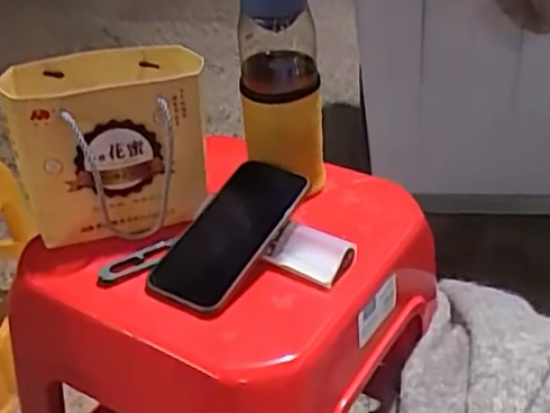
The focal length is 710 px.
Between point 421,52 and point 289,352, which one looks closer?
point 289,352

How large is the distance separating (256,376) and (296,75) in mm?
268

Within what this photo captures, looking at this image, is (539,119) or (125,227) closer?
(125,227)

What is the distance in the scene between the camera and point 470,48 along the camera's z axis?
995 millimetres

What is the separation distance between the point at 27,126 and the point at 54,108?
2.9 cm

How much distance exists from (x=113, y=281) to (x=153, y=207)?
0.253ft

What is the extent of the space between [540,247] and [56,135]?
0.957m

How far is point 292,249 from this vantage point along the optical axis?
0.596 meters

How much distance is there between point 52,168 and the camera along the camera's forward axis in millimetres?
589

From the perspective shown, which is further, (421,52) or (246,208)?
(421,52)

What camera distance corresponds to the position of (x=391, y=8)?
3.256 feet

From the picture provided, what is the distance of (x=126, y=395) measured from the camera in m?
0.579

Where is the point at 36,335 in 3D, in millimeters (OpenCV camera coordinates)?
(-201, 108, 614)

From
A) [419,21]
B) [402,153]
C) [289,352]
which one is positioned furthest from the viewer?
[402,153]

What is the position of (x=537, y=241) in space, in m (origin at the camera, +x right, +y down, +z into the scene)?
(0.469, 0.063, 1.264)

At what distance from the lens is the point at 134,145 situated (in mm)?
600

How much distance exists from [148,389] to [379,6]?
661 millimetres

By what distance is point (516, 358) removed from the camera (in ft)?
2.040

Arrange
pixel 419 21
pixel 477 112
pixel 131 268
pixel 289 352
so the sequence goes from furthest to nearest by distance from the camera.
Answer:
pixel 477 112, pixel 419 21, pixel 131 268, pixel 289 352

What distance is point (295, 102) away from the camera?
2.069ft

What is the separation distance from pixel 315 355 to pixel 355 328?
56 millimetres

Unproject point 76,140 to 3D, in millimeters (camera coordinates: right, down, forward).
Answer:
(-157, -52, 572)

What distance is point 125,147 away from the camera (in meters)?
0.597
